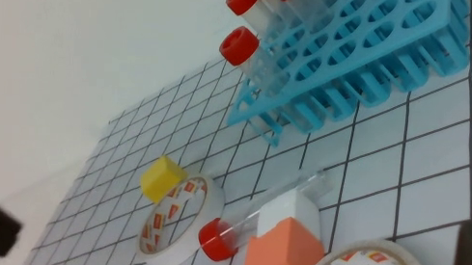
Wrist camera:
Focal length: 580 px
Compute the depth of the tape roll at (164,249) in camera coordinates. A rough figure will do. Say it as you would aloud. Forty-nine centimetres.
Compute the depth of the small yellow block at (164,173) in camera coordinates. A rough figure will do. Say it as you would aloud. Fifty-six centimetres.
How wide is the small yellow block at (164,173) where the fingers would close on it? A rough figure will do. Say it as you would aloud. Four centimetres.
